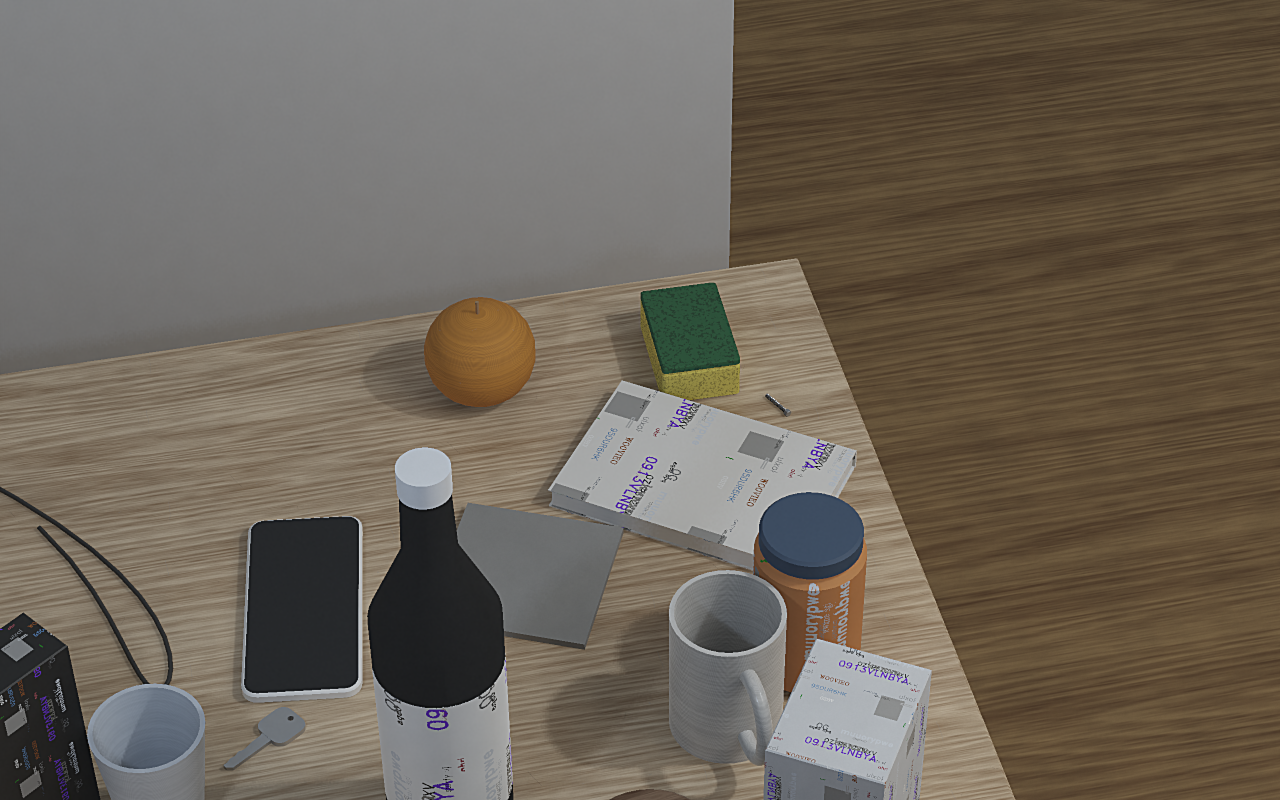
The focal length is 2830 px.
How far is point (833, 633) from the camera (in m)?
1.75
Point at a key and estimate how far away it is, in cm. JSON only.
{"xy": [271, 733], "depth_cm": 176.1}
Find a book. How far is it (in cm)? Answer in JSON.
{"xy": [691, 472], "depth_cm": 191.2}
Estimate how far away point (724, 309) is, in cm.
200.8
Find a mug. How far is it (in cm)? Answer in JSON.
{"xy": [726, 687], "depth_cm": 169.7}
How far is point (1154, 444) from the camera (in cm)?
285.5
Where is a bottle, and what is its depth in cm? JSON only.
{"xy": [438, 653], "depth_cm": 155.5}
